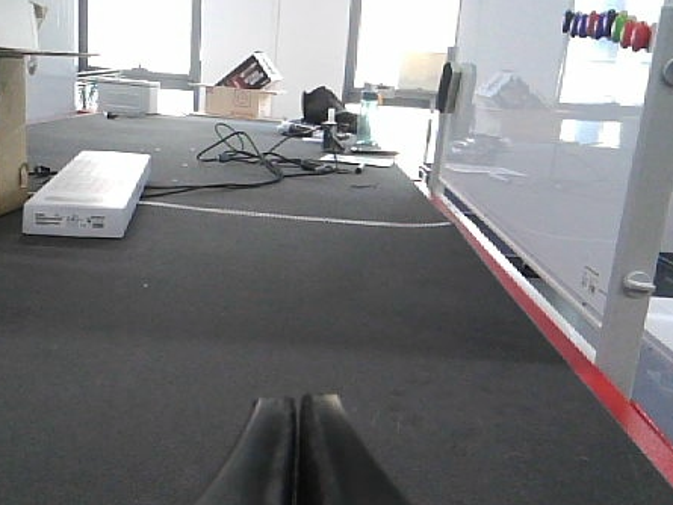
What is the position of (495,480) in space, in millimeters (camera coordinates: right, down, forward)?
(108, 156, 517)

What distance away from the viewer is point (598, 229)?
83.3 cm

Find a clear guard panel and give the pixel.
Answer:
(539, 153)

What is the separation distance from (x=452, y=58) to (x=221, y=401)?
1.433 meters

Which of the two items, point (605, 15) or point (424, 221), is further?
point (424, 221)

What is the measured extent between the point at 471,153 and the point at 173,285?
0.836m

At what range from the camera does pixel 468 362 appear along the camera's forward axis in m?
0.726

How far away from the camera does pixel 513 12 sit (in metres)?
1.301

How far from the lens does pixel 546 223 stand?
3.335ft

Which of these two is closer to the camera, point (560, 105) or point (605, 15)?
point (605, 15)

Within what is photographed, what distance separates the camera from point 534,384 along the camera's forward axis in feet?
2.252

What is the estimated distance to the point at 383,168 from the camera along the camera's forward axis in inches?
83.64

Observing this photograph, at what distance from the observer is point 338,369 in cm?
67.9

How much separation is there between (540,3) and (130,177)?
2.341 ft

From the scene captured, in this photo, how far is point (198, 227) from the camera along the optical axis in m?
1.183

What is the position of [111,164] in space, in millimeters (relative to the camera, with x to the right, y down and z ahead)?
(-424, -167, 1388)

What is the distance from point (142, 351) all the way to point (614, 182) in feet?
1.667

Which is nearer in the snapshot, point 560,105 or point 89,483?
point 89,483
